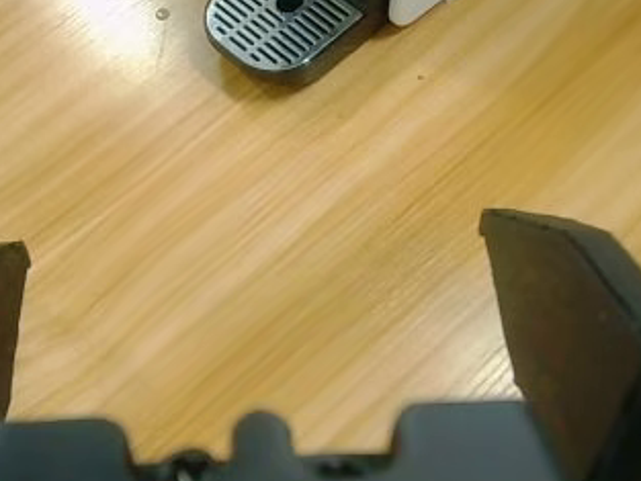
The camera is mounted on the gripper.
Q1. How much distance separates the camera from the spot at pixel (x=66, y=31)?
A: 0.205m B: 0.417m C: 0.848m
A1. B

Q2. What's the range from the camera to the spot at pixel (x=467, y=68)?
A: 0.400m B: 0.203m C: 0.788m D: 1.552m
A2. A

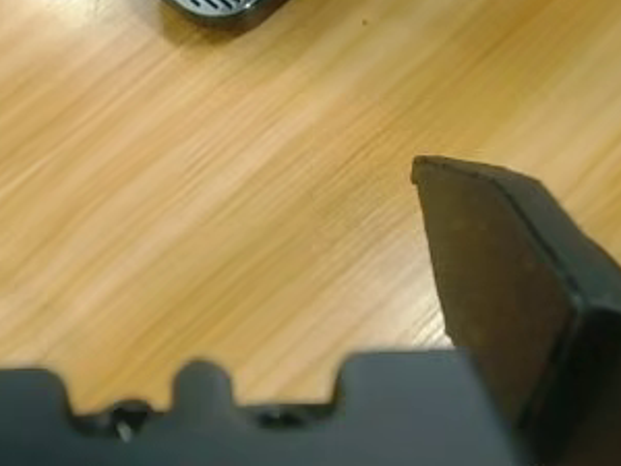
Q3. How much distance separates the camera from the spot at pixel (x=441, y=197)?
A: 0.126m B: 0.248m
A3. A

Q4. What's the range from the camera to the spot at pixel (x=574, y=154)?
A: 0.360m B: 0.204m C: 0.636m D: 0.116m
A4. A

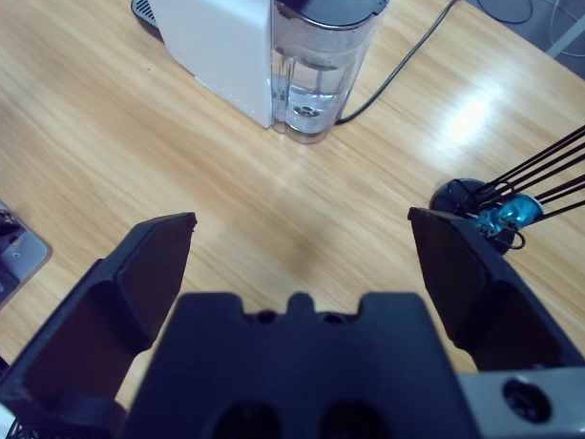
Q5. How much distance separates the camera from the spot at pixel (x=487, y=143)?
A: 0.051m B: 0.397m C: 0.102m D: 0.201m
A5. B

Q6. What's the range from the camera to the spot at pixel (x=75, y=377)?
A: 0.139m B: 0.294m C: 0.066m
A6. C

